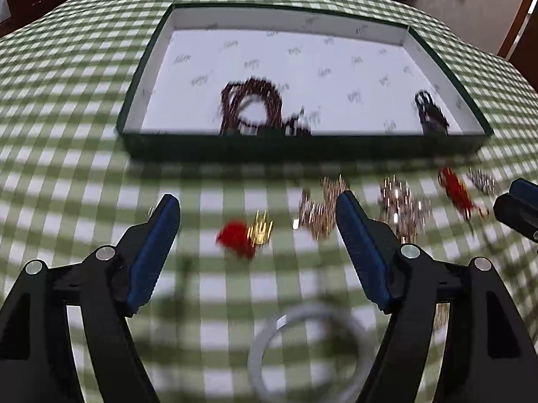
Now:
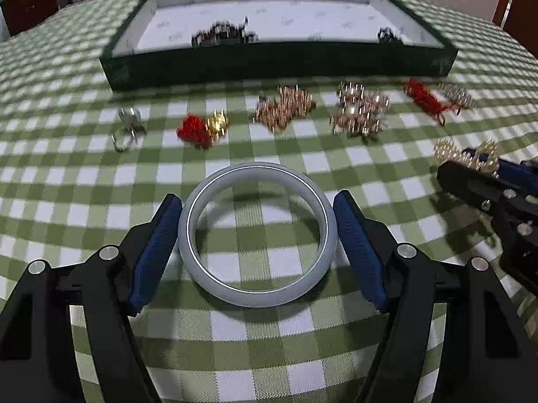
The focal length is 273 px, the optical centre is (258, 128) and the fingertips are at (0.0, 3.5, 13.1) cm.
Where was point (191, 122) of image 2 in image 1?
[233, 233]
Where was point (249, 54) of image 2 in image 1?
[293, 141]
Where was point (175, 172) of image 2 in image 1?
[218, 288]
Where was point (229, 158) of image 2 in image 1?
[274, 274]
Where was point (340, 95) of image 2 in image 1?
[384, 195]
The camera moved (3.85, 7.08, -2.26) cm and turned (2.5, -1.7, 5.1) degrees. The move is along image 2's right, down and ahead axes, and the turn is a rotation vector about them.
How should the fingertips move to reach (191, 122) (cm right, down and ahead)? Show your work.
In image 1: (233, 233)
Lens distortion: small
With the camera's turn undone = (233, 233) rotated by (-2.5, 1.7, -5.1) degrees = (251, 248)
Shift in y = 248 - 122 = 126 px
Pixels from centre = 248 - 128 = 120 px
Depth = (focal length * move down - pixels from centre * move ahead) / shift = (273 * 7.08 - 120 * (-2.26)) / 126 = (1932.84 - (-271.2)) / 126 = 2204.04 / 126 = 17.5 cm
Right of the camera = (x - centre x) * depth / focal length = (191 - 258) * 17.5 / 273 = -4.3 cm
Down from the camera = (y - centre y) * depth / focal length = (122 - 128) * 17.5 / 273 = -0.4 cm
From the fingertips = (right, down, depth) - fingertips = (-4.3, -0.4, 17.5) - (0.0, 3.5, 13.1) = (-4.3, -3.9, 4.4) cm
Between the fingers? no
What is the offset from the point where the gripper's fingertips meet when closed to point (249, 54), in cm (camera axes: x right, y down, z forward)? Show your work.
In image 1: (293, 141)
Lens distortion: small
With the camera's turn undone = (293, 141) rotated by (-2.5, 1.7, -5.1) degrees = (303, 149)
Shift in y = 149 - 54 = 95 px
Pixels from centre = 149 - 128 = 21 px
Depth = (focal length * move down - pixels from centre * move ahead) / shift = (273 * 7.08 - 21 * (-2.26)) / 95 = (1932.84 - (-47.46)) / 95 = 1980.3 / 95 = 20.8 cm
Right of the camera: about -0.8 cm
Down from the camera: about -5.8 cm
From the fingertips = (right, down, depth) - fingertips = (-0.8, -5.8, 20.8) - (0.0, 3.5, 13.1) = (-0.8, -9.3, 7.7) cm
Between the fingers? no
